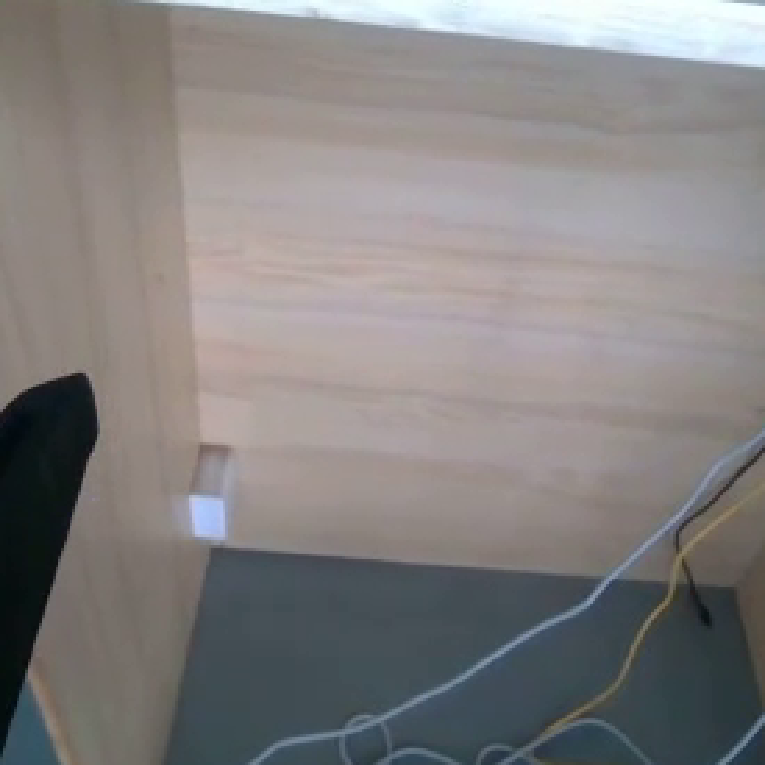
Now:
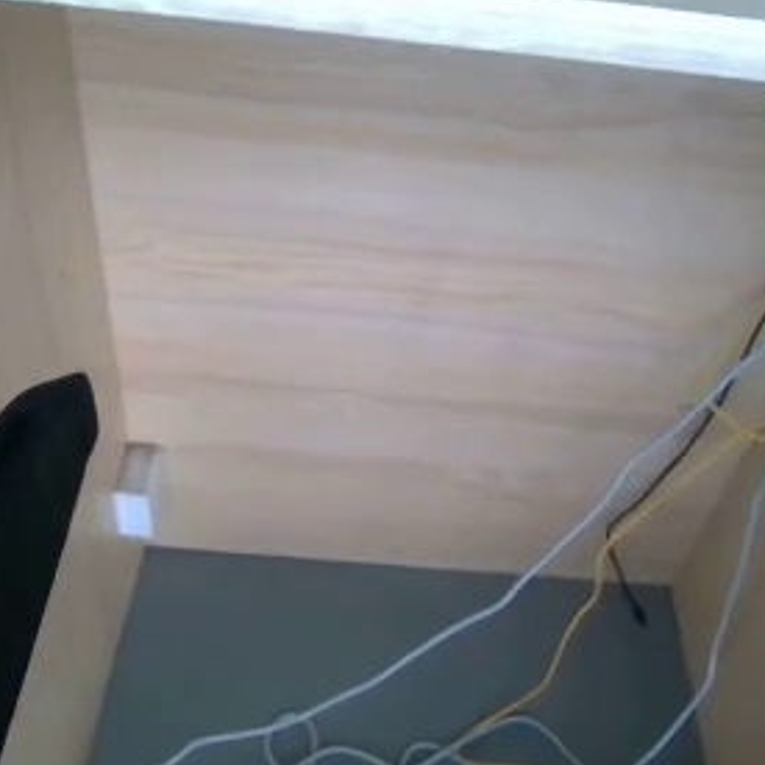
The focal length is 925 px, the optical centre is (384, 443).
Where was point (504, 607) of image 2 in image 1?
[585, 611]
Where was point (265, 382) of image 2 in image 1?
[344, 385]
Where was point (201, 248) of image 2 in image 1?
[290, 252]
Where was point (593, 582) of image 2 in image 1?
[667, 586]
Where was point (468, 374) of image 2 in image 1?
[548, 376]
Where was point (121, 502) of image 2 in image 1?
[195, 504]
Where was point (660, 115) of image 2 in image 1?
[759, 118]
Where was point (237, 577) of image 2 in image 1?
[305, 579]
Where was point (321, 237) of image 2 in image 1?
[410, 241]
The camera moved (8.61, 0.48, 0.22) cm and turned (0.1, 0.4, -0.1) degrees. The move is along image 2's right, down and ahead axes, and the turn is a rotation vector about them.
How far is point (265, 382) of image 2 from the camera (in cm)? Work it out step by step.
Match in image 1: (344, 385)
Lens distortion: small
Corrected for the turn = (344, 385) rotated by (-0.1, -0.4, 0.1) degrees = (338, 387)
Parallax in x = 338 − 265 = 73 px
Pixels from centre = 338 − 384 = -46 px
Depth = (focal length × move right − pixels from centre × move ahead) / parallax = (925 × 8.61 − (-46) × 0.22) / 73 = (7964.25 − (-10.12)) / 73 = 7974.37 / 73 = 109.2 cm
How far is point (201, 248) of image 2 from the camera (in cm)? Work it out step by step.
Match in image 1: (290, 252)
Lens distortion: small
Corrected for the turn = (290, 252) rotated by (-0.1, -0.4, 0.1) degrees = (284, 253)
Parallax in x = 284 − 201 = 83 px
Pixels from centre = 284 − 384 = -100 px
Depth = (focal length × move right − pixels from centre × move ahead) / parallax = (925 × 8.61 − (-100) × 0.22) / 83 = (7964.25 − (-22)) / 83 = 7986.25 / 83 = 96.2 cm
